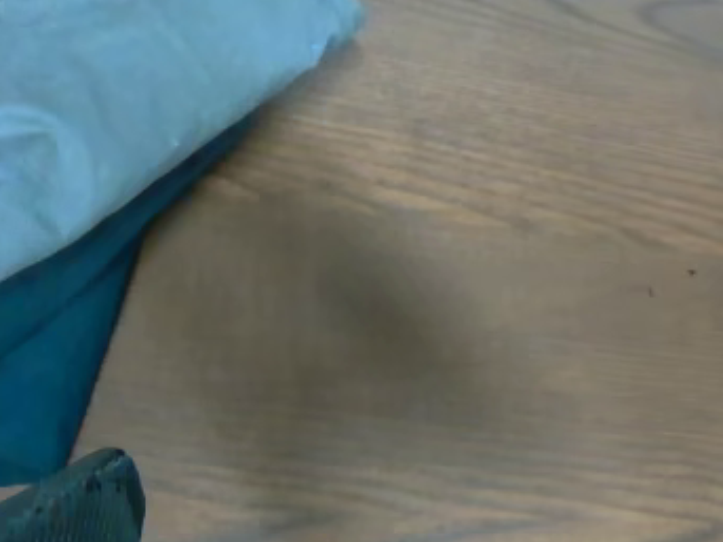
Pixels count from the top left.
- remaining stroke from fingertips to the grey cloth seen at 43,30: 250 mm.
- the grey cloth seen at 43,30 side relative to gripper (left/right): Left.
